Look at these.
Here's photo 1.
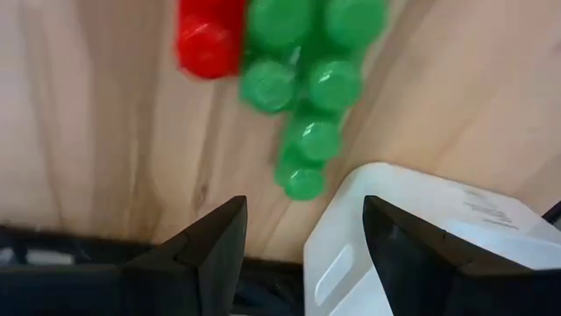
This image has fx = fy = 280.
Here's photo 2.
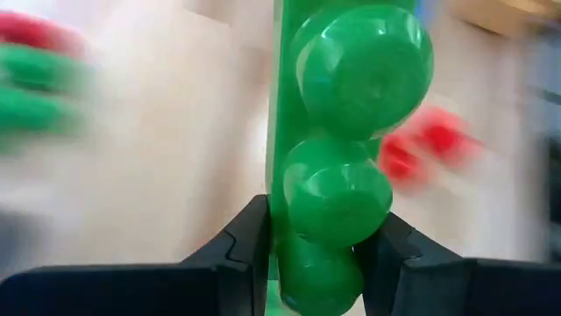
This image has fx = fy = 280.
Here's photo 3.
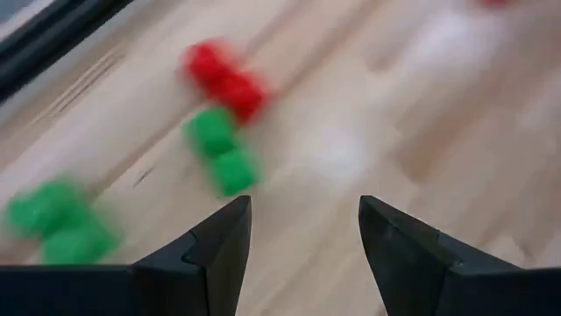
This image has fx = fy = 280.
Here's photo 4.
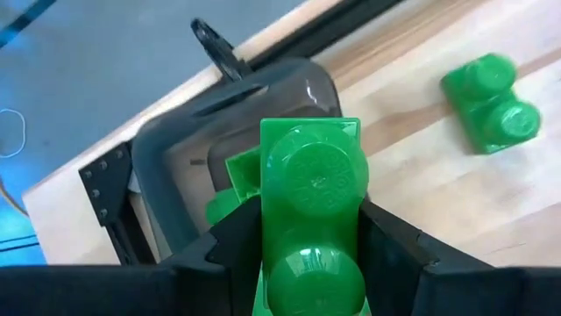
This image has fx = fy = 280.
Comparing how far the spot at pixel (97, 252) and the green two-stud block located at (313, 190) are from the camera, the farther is the spot at pixel (97, 252).
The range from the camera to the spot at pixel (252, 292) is 0.082 m.
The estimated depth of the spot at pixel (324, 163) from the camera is 0.080 m.
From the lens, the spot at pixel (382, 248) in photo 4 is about 0.076 m away.
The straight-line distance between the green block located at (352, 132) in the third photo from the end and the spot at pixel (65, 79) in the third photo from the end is 0.344 m.
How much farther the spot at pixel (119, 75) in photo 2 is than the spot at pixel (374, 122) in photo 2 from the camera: 0.245 m.
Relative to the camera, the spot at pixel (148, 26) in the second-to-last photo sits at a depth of 0.226 m.
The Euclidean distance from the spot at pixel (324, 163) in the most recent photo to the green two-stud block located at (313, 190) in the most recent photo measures 0.008 m.
